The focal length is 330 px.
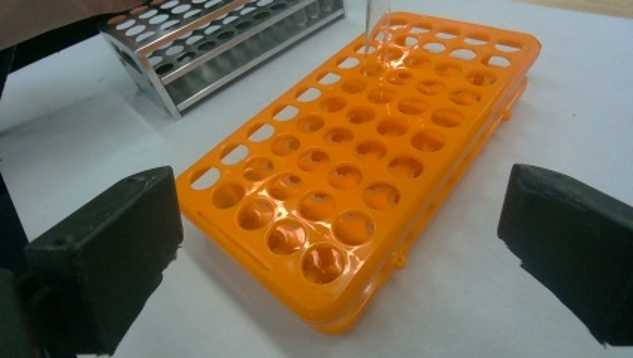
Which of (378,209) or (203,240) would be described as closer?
(378,209)

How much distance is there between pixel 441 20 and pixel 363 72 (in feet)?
0.288

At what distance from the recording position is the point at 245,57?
336 millimetres

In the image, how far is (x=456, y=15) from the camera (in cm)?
35.9

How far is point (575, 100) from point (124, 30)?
381 mm

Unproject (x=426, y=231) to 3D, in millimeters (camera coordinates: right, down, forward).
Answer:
(67, 32, 196)

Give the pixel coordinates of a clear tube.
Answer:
(381, 29)

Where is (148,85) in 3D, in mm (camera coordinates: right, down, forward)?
(-159, -89, 307)

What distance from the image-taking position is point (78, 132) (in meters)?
0.328

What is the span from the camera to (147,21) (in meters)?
0.294

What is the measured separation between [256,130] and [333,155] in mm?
63

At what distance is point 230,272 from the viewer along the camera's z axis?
198 millimetres

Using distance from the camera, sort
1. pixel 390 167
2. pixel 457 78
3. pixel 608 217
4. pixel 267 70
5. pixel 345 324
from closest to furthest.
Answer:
1. pixel 608 217
2. pixel 345 324
3. pixel 390 167
4. pixel 457 78
5. pixel 267 70

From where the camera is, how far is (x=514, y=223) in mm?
82

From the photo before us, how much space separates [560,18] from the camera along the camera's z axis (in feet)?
1.058

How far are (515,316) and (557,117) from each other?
16.1 cm

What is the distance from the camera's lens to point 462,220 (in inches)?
7.76

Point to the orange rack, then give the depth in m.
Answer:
(359, 157), 0.183 m

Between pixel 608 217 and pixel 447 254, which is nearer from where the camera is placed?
pixel 608 217
